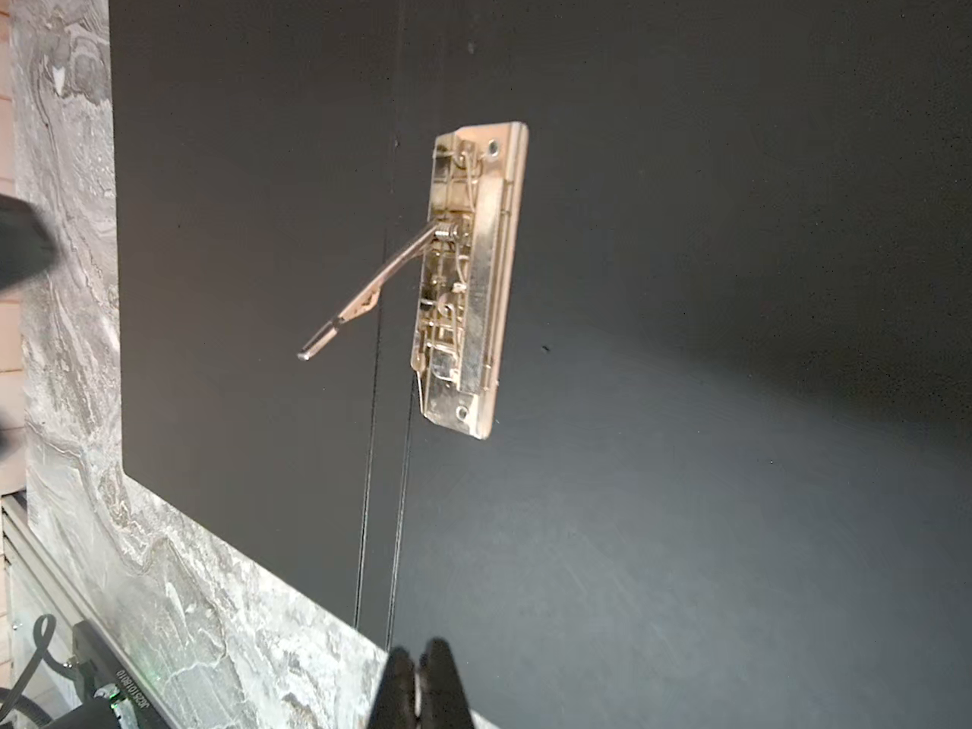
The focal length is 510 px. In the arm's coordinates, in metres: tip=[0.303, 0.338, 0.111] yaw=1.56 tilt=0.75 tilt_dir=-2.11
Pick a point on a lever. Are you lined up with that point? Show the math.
Lever: at (361, 295)
Where the gripper would land if it went straight down: (581, 519)
Offset right in the image: about -0.089 m
Offset up in the image: about 0.069 m
Image right, in the arm's axes = (cos(yaw), sin(yaw)) = (cos(1.56), sin(1.56)) = (0.011, 1.000)
Image up, in the arm's axes = (-sin(yaw), cos(yaw)) = (-1.000, 0.011)
Move = offset right * image right + offset up * image up = -0.089 * (0.011, 1.000) + 0.069 * (-1.000, 0.011) = (-0.070, -0.088) m
Target = tip + move = (0.303, 0.338) + (-0.070, -0.088) = (0.233, 0.250) m
Length of the move = sqrt((-0.070)^2 + (-0.088)^2) = 0.112 m
Lined up (within 0.02 m)? 0.112 >= 0.02, so no
